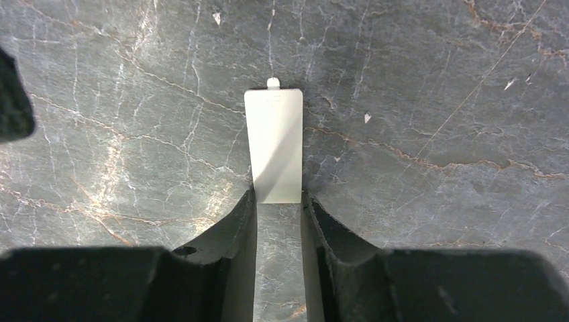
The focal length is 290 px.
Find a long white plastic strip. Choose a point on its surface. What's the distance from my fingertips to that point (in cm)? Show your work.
Where the fingertips would meet: pixel (279, 194), depth ≈ 15.0 cm
Long white plastic strip: pixel (273, 104), depth ≈ 12.1 cm
Forward = object depth - fingertip depth = 12.1 - 15.0 = -2.9 cm
Right of the fingertips ≈ -0.2 cm
Down from the fingertips ≈ -4.1 cm
Total distance = sqrt(forward^2 + right^2 + down^2) = sqrt((-2.9)^2 + (-0.2)^2 + (-4.1)^2) = 5.0 cm
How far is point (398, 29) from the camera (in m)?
0.106
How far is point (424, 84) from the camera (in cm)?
11.7
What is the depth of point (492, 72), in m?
0.115
